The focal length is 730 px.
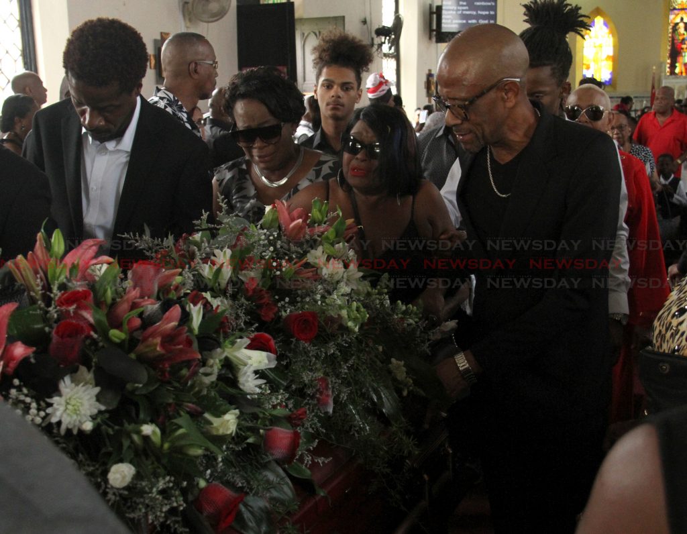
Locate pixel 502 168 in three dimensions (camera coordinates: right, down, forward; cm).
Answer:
(50, -31, 231)

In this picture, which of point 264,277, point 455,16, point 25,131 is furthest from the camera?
point 455,16

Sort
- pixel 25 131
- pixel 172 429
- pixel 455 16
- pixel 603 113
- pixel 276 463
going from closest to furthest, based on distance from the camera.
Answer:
pixel 172 429 → pixel 276 463 → pixel 603 113 → pixel 25 131 → pixel 455 16

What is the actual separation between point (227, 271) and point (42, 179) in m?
0.85

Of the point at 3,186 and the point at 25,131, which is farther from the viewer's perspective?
the point at 25,131

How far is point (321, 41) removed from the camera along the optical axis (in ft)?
13.6

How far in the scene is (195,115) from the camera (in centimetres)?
582

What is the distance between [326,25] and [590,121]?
853 cm

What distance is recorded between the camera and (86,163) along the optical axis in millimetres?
2873

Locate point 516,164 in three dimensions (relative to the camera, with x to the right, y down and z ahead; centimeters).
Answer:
(54, -32, 226)

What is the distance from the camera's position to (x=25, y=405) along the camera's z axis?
129 cm

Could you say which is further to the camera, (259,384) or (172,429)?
(259,384)

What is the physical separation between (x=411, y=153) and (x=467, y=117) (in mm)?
619

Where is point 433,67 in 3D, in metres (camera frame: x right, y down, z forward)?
(2.35, -5.25, 19.17)

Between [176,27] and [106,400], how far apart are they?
655 centimetres

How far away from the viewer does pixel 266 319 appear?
1.89 metres

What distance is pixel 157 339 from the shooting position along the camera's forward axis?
138 centimetres

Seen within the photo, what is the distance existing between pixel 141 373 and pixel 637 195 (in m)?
2.57

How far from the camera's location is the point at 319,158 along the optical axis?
3232mm

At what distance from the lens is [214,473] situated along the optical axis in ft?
4.91

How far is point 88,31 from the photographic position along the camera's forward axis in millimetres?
2609

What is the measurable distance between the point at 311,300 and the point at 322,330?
3.4 inches

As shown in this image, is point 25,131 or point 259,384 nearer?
point 259,384
